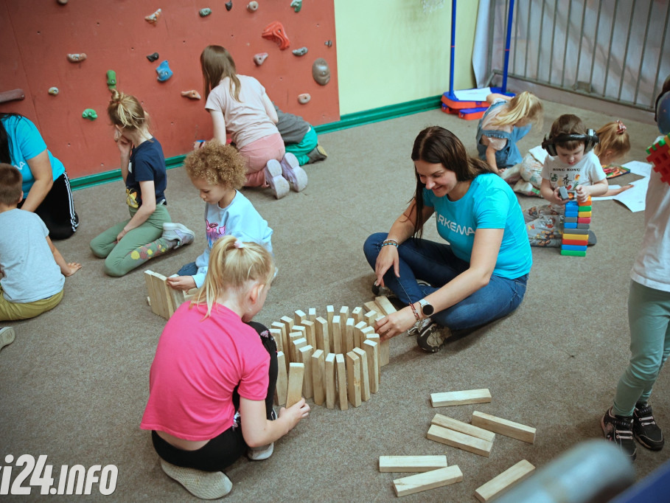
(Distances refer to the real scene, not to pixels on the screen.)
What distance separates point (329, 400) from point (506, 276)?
1.00m

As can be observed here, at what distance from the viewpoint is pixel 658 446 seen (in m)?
1.88

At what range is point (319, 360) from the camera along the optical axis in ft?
6.84

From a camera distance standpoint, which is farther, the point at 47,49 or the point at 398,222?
the point at 47,49

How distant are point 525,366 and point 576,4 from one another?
438cm

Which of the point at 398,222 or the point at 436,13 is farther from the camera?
the point at 436,13

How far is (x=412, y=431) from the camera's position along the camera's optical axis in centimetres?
204

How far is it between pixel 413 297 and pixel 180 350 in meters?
1.26

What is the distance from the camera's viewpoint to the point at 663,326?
1.66 m

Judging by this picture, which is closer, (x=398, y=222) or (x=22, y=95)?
(x=398, y=222)

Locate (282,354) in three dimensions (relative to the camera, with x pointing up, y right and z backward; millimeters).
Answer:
(-385, -195, -2081)

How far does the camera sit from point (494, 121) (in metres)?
3.81

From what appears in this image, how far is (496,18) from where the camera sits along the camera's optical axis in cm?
588

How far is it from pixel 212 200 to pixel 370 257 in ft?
2.76

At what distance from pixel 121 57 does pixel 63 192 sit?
1293 mm

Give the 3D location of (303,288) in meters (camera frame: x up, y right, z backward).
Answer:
(-0.20, -0.17, -2.97)

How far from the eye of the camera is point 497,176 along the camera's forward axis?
2.44 meters

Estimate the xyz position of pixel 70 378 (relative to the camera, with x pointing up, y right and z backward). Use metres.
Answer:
(-0.55, -1.15, -2.45)

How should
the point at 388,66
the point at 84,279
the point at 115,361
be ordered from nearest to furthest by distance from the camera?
1. the point at 115,361
2. the point at 84,279
3. the point at 388,66

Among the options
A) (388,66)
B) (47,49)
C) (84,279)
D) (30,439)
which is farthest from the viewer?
(388,66)

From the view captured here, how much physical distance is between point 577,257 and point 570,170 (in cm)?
50

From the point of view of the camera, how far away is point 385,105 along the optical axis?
18.6ft

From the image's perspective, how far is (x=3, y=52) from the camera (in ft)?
13.0
